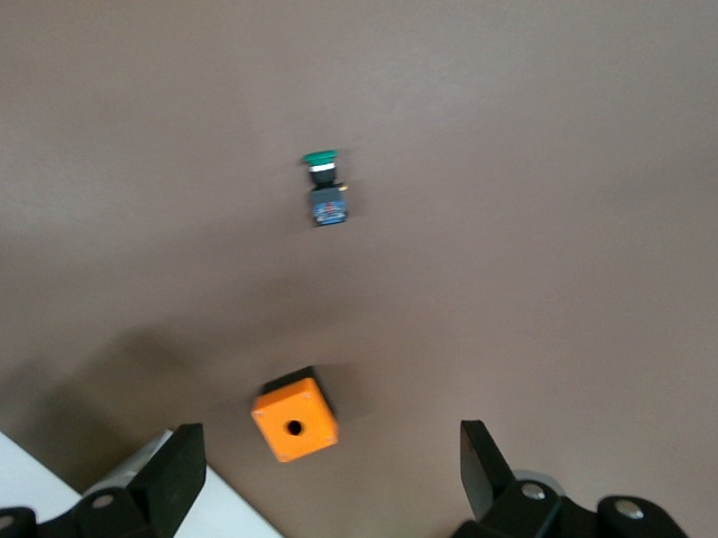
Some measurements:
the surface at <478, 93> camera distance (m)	0.471
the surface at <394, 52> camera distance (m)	0.457
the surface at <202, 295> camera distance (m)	0.525
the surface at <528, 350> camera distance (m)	0.561
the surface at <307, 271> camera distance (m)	0.521
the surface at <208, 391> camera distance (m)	0.562
